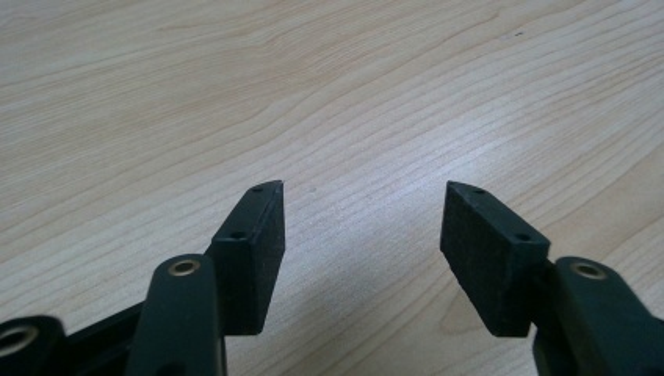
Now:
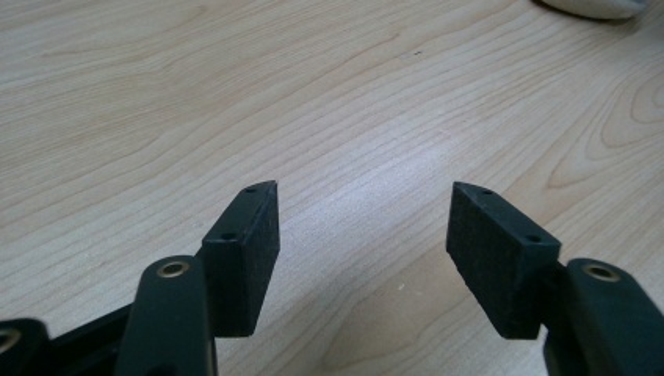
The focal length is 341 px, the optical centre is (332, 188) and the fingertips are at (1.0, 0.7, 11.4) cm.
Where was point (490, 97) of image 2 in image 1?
[601, 80]
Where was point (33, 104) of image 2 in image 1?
[153, 73]
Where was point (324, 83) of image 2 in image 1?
[425, 61]
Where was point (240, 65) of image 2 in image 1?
[340, 41]
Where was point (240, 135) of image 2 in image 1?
[345, 108]
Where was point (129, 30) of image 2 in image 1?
[233, 6]
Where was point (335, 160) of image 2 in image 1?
[441, 136]
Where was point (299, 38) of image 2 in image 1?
[396, 16]
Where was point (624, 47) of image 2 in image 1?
out of view
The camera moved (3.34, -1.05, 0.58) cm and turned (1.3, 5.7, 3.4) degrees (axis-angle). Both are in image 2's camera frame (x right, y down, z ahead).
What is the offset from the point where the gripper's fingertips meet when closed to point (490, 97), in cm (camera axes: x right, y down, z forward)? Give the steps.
Same point in image 1: (601, 80)
Lens distortion: small
With the camera's turn undone = (601, 80) rotated by (-1.3, -5.7, -3.4) degrees = (542, 82)
Shift in x = 542 - 490 = 52 px
Pixels from centre = 542 - 332 = 210 px
Depth = (focal length * move right - pixels from centre * move ahead) / shift = (341 * 3.34 - 210 * 0.58) / 52 = (1138.94 - 121.8) / 52 = 1017.14 / 52 = 19.6 cm
Right of the camera = (x - centre x) * depth / focal length = (490 - 332) * 19.6 / 341 = 9.1 cm
Down from the camera = (y - centre y) * depth / focal length = (97 - 188) * 19.6 / 341 = -5.2 cm
Offset = (right, down, depth) - fingertips = (9.1, -5.2, 19.6) - (1.0, 0.7, 11.4) = (8.1, -5.9, 8.2) cm
Between the fingers? no
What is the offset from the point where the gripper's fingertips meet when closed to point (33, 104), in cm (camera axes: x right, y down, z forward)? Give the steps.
Same point in image 1: (153, 73)
Lens distortion: small
With the camera's turn undone = (153, 73) rotated by (-1.3, -5.7, -3.4) degrees = (102, 87)
Shift in x = 102 - 33 = 69 px
Pixels from centre = 102 - 332 = -230 px
Depth = (focal length * move right - pixels from centre * move ahead) / shift = (341 * 3.34 - (-230) * 0.58) / 69 = (1138.94 - (-133.4)) / 69 = 1272.34 / 69 = 18.4 cm
Right of the camera: about -16.3 cm
Down from the camera: about -4.6 cm
Offset = (right, down, depth) - fingertips = (-16.3, -4.6, 18.4) - (1.0, 0.7, 11.4) = (-17.3, -5.3, 7.0) cm
Between the fingers? no
